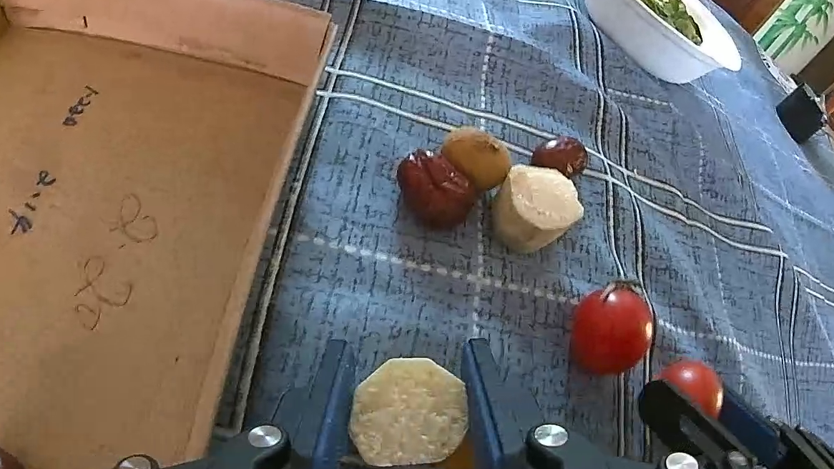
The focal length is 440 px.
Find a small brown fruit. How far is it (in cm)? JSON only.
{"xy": [477, 151], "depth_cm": 16.3}
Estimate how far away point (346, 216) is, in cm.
15.9
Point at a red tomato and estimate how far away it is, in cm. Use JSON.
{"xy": [612, 323], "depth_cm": 14.1}
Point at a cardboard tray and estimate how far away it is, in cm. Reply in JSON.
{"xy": [71, 164], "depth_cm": 13.2}
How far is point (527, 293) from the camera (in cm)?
16.4
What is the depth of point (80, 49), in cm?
15.5
